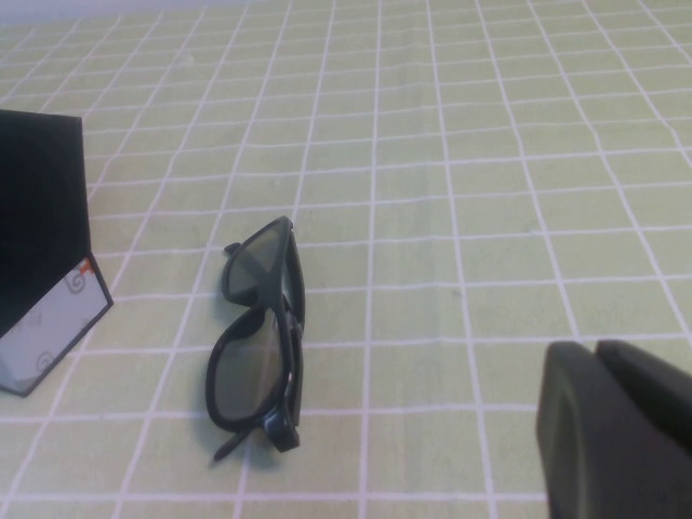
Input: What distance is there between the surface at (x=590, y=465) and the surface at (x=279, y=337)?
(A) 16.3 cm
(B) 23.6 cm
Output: B
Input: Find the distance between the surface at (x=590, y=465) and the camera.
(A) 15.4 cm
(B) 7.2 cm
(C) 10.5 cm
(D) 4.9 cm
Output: B
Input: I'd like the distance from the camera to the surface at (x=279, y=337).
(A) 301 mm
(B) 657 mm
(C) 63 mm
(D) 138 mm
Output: A
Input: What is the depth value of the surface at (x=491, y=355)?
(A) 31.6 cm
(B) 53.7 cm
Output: A
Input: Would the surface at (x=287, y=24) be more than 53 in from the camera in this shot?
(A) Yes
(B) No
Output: B
